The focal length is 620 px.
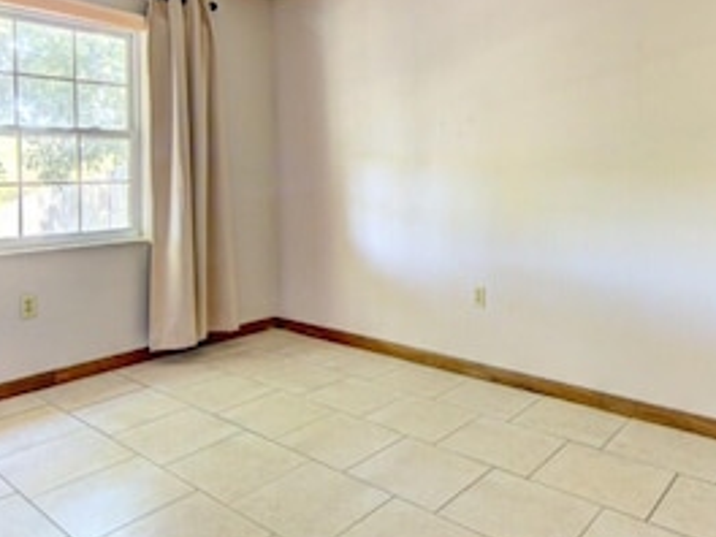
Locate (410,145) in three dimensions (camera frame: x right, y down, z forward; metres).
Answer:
(0.32, -0.76, 3.55)

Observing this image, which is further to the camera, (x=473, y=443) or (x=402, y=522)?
(x=473, y=443)

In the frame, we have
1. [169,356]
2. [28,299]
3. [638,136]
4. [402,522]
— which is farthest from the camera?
[169,356]

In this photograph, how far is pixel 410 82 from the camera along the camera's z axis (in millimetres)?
3463

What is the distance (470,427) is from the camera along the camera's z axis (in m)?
2.82

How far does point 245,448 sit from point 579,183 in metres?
1.88

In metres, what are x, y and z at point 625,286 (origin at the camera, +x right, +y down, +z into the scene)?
(1.21, 0.04, 2.81)

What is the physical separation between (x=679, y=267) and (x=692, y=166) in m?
0.43

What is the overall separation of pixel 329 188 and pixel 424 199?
774 millimetres

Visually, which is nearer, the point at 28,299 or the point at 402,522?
the point at 402,522

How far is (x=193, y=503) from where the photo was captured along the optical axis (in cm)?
227

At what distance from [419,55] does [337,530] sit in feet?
8.02

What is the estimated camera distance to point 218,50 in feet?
12.5

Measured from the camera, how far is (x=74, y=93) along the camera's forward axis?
330 centimetres

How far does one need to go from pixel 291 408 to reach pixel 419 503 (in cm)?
97

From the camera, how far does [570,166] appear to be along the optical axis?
2.88 meters

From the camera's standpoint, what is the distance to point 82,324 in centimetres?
349

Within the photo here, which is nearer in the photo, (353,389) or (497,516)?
(497,516)

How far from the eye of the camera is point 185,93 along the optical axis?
3.57 metres

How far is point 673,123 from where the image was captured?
2.51 meters

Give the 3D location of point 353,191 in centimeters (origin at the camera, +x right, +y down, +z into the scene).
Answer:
(-2, -54, 391)

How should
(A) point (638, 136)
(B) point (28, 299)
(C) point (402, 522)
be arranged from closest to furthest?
(C) point (402, 522) → (A) point (638, 136) → (B) point (28, 299)

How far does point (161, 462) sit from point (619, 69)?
2.52m
